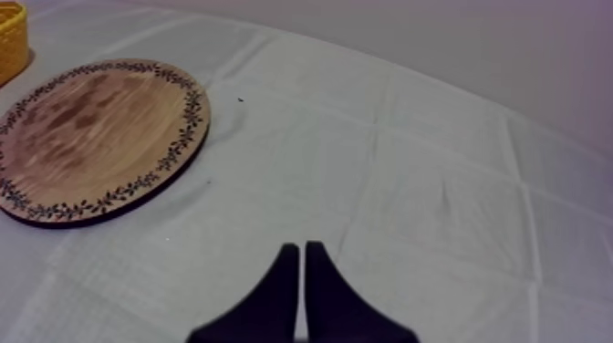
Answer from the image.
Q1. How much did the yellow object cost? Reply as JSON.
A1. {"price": null, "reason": "can't tell from the photo"}

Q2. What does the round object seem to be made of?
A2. Wood

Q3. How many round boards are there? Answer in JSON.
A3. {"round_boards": 1}

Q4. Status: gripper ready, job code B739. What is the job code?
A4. The job code is B739.

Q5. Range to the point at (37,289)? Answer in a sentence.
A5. I'd say 206mm.

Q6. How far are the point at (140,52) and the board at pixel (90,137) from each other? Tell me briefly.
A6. 198mm or so.

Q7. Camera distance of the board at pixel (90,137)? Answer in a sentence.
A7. That's 324mm.

